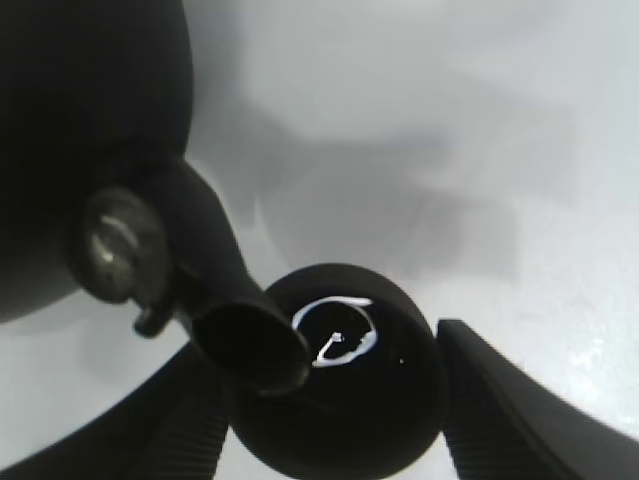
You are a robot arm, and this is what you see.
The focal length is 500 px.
Question: Is the camera more than 8.3 centimetres away from the surface at <540, 210>? Write 1 for yes and 0 for no.
Answer: 1

Question: Is the camera more than 8.9 centimetres away from the surface at <635, 414>? Write 1 for yes and 0 for no.
Answer: 1

Question: Is the camera more than 32 centimetres away from the surface at <267, 232>? Write 1 for yes and 0 for no.
Answer: 0

Question: Is the camera more than 30 centimetres away from the surface at <614, 101>? Write 1 for yes and 0 for no.
Answer: 0

